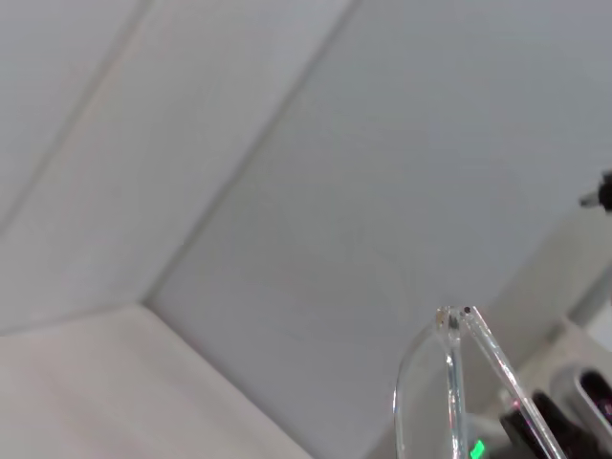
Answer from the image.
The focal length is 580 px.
Which has the larger depth value, pixel 327,281 or pixel 524,278? Tell me briefly. Pixel 524,278, by depth.
how far is pixel 95,116 from pixel 327,281 in real life
Tell me briefly. 430 mm or so.
In this picture, how far from the camera is pixel 95,116? Tell me briefly. Pixel 95,116 sits about 498 mm away.
Tell me if pixel 549,128 is nearer to the camera than 1000 mm. Return a boolean. True
Distance between pixel 550,204 and pixel 524,278 please
Tell me briefly. Approximately 1001 mm.
Checking: how far is pixel 157,251 from pixel 549,128? Tell me briefly. approx 547 mm
Tell me the distance from the camera to pixel 413,172. Tell me briefly. About 800 mm from the camera.
